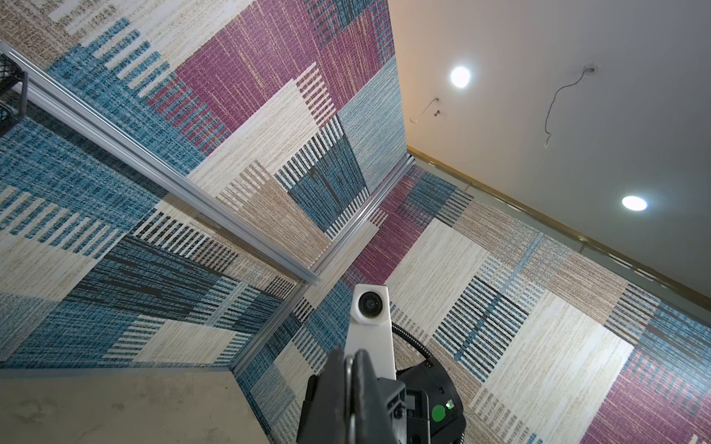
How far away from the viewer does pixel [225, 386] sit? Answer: 31.1 in
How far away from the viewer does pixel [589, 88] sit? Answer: 55.1 in
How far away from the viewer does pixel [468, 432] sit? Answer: 27.2 in
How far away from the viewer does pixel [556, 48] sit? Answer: 52.9 in
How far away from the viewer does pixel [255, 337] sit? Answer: 36.5 in
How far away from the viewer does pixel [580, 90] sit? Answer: 56.4 in
